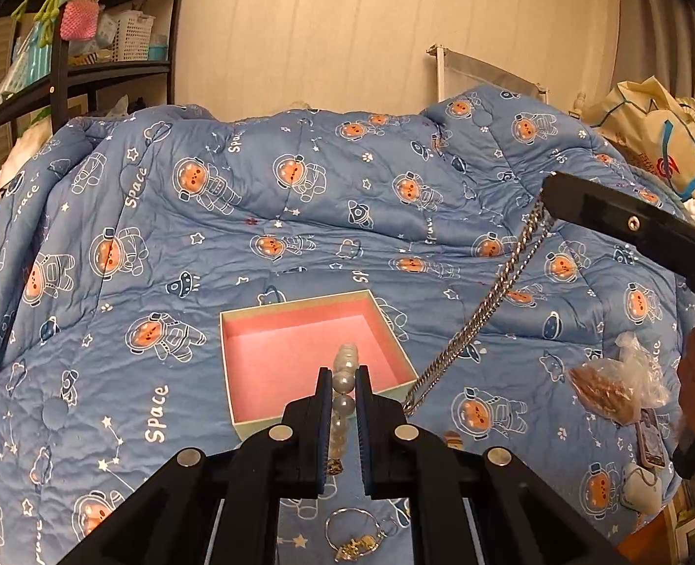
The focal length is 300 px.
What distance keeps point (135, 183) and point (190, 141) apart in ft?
0.411

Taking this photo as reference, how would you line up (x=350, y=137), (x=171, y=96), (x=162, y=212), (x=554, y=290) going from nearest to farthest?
1. (x=162, y=212)
2. (x=554, y=290)
3. (x=350, y=137)
4. (x=171, y=96)

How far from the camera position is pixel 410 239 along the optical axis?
24.32 inches

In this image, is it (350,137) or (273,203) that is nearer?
(273,203)

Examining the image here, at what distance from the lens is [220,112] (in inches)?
44.01

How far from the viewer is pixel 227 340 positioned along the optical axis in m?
0.362

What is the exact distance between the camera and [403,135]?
0.643m

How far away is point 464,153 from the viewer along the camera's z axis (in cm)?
69.2

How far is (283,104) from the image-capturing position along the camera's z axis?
1147 mm

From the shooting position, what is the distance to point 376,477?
65mm

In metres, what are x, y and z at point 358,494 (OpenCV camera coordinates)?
(0.011, 0.204, 0.240)

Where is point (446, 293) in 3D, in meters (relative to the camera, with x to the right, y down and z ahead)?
(0.156, 0.016, 0.459)

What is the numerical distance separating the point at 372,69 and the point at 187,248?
1146 millimetres

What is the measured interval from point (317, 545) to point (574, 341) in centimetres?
51.9

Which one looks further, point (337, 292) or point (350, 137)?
point (350, 137)

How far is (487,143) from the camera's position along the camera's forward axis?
2.153ft

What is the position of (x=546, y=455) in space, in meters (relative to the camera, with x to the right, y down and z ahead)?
(0.258, 0.218, 0.276)

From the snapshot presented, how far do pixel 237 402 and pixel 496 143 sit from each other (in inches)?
30.98

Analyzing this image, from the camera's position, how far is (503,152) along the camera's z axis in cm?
64.8

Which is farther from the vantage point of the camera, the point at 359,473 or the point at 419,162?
the point at 419,162

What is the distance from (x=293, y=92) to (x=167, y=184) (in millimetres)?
963

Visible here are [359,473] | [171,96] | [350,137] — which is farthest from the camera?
[171,96]
